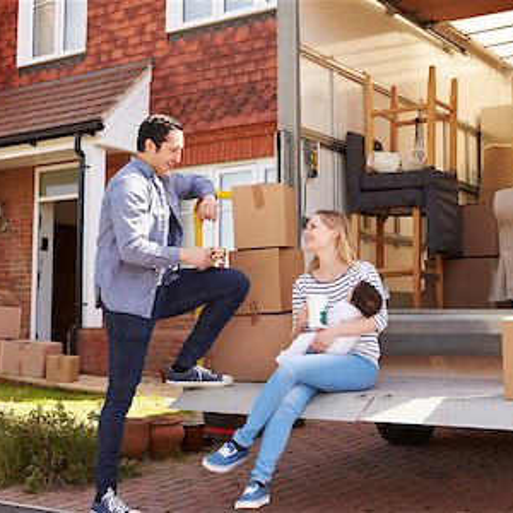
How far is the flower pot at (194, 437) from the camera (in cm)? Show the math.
Edge pixels: (193, 423), (193, 451)
Real size ≈ 20.1 cm
Size in the image = 451 − 423 = 28 px
Focal length ≈ 940 px
Distance from the camera = focal length × real size ÷ size in the image = 940 × 20.1 ÷ 28 = 674.8 cm
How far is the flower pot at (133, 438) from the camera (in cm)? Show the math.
Edge pixels: (136, 417), (134, 459)
Real size ≈ 28.3 cm
Size in the image = √((136 − 134)² + (459 − 417)²) = 42 px
Distance from the camera = focal length × real size ÷ size in the image = 940 × 28.3 ÷ 42 = 633.4 cm
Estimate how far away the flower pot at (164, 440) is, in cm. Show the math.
Edge pixels: (165, 416), (165, 458)
Real size ≈ 28.8 cm
Size in the image = 458 − 416 = 42 px
Distance from the camera = focal length × real size ÷ size in the image = 940 × 28.8 ÷ 42 = 644.6 cm
